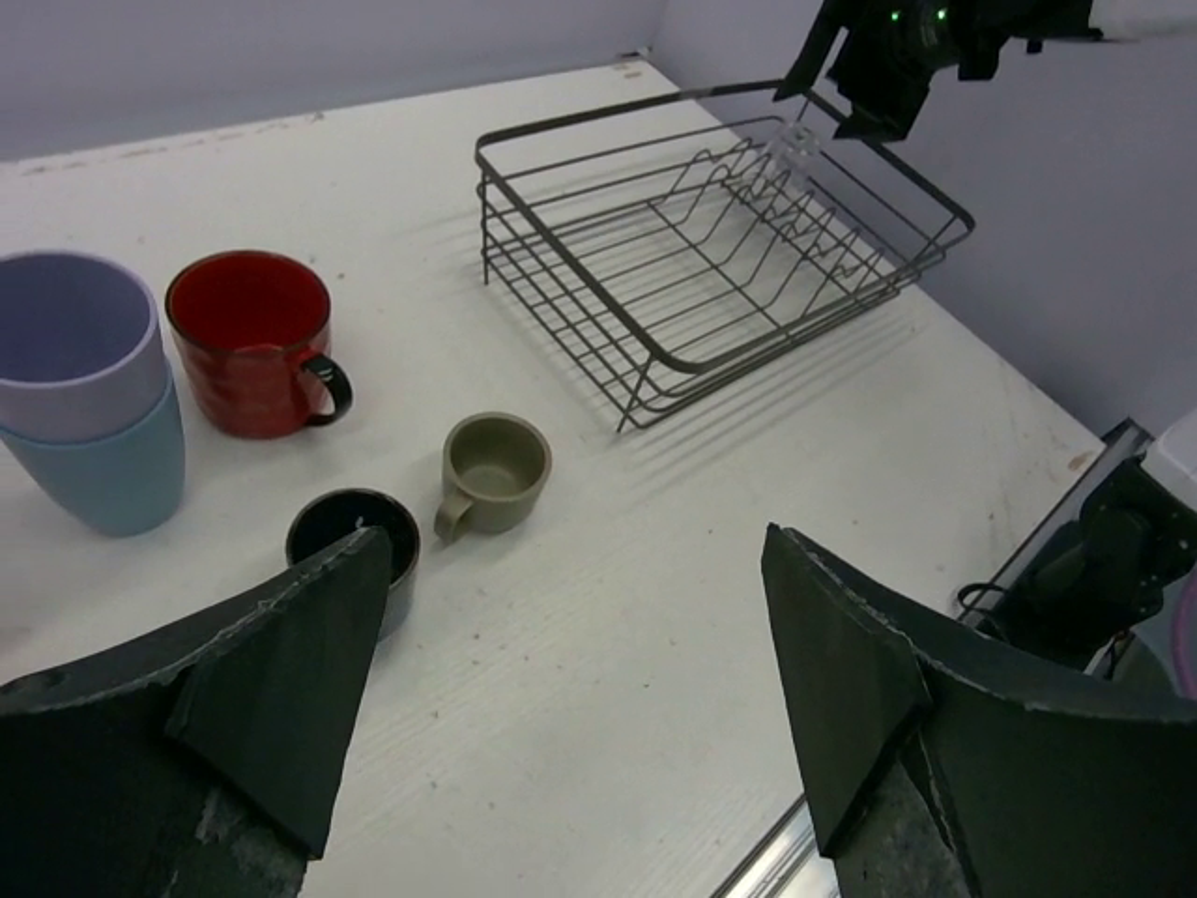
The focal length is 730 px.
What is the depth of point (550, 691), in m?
0.42
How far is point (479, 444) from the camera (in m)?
0.47
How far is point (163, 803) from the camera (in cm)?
7.2
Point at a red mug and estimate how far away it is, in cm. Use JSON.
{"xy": [247, 309], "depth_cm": 46.7}
